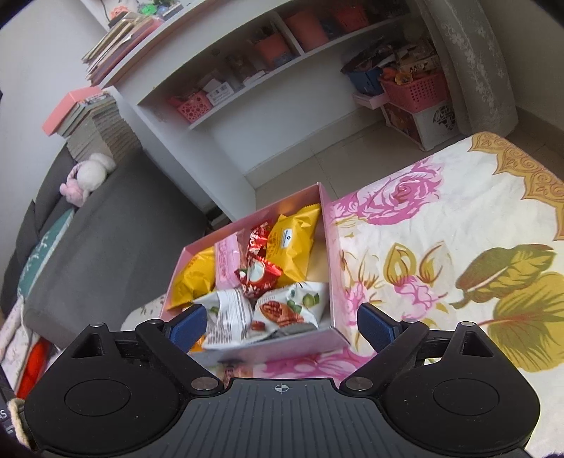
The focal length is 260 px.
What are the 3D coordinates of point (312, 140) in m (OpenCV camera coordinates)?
(0.130, -0.455, 1.091)

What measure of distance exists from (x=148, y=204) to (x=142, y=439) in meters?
0.93

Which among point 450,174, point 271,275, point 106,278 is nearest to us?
point 271,275

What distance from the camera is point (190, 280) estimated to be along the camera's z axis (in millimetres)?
317

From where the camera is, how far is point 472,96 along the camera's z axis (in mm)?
469

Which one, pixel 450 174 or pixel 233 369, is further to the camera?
pixel 450 174

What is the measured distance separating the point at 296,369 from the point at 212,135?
40.59 inches

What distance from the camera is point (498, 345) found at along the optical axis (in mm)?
138

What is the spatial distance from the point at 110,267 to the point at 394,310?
66.7 cm

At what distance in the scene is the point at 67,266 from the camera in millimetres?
462

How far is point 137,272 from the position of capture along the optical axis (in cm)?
67.1

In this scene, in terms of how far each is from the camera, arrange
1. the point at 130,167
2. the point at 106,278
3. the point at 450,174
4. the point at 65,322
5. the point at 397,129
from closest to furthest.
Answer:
1. the point at 450,174
2. the point at 65,322
3. the point at 106,278
4. the point at 130,167
5. the point at 397,129

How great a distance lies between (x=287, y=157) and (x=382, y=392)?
1157mm

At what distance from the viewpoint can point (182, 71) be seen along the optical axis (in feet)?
2.57

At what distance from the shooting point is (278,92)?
940 millimetres

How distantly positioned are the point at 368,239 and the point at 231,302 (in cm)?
16.0

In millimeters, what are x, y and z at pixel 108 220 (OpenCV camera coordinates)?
(-503, -69, 636)

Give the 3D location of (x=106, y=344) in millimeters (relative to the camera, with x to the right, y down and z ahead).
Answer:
(-57, 32, 67)

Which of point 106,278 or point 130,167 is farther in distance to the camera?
point 130,167

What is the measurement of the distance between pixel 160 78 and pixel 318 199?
0.55 m

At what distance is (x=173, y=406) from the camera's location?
0.05 m

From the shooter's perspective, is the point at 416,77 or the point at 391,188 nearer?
the point at 391,188

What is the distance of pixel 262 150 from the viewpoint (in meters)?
1.11
